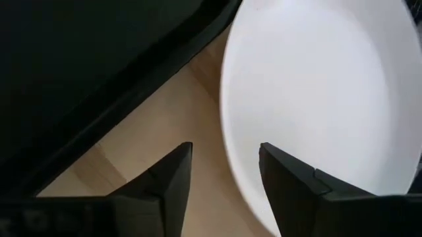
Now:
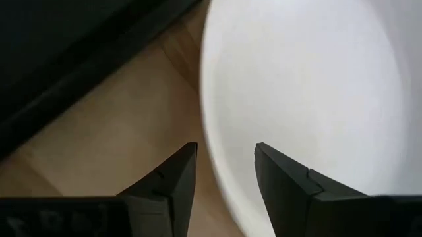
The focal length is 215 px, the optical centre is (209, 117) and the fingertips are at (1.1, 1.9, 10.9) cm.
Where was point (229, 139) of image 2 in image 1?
[240, 137]
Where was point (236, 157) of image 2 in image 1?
[246, 152]
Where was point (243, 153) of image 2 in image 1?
[252, 149]
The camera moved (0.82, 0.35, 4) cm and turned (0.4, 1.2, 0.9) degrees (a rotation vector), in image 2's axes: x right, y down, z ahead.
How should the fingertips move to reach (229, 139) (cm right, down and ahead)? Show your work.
Same point in image 1: (240, 137)
Lens distortion: small
With the camera's turn undone = (240, 137) rotated by (-0.4, -1.2, -0.9) degrees = (236, 138)
Shift in x = 236 - 229 = 7 px, too small to triangulate
Estimated depth ≈ 12.9 cm
Right of the camera = (x - centre x) * depth / focal length = (229 - 209) * 12.9 / 215 = 1.2 cm
Down from the camera = (y - centre y) * depth / focal length = (139 - 117) * 12.9 / 215 = 1.3 cm
From the fingertips = (right, down, depth) - fingertips = (1.2, 1.3, 12.9) - (1.1, 1.9, 10.9) = (0.1, -0.6, 2.0) cm
Would the fingertips close on that exact spot? no
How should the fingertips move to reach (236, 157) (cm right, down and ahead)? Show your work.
Same point in image 1: (246, 152)
Lens distortion: small
With the camera's turn undone = (246, 152) rotated by (-0.4, -1.2, -0.9) degrees = (242, 153)
Shift in x = 242 - 236 = 6 px, too small to triangulate
Estimated depth ≈ 13.2 cm
Right of the camera = (x - centre x) * depth / focal length = (236 - 209) * 13.2 / 215 = 1.7 cm
Down from the camera = (y - centre y) * depth / focal length = (157 - 117) * 13.2 / 215 = 2.5 cm
From the fingertips = (right, down, depth) - fingertips = (1.7, 2.5, 13.2) - (1.1, 1.9, 10.9) = (0.6, 0.6, 2.3) cm
Would the fingertips close on that exact spot? no
